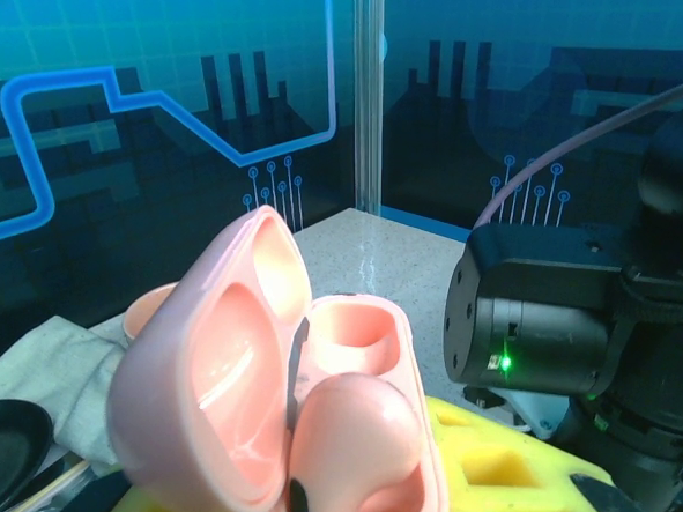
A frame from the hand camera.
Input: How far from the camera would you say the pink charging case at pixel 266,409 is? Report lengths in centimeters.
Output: 6.2 cm
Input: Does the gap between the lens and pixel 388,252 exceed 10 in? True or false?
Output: true
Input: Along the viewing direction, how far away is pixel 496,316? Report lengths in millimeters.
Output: 172 mm
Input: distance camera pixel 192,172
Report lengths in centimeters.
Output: 62.2 cm
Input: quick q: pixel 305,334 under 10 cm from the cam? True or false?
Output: true
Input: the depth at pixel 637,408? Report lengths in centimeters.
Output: 18.7 cm
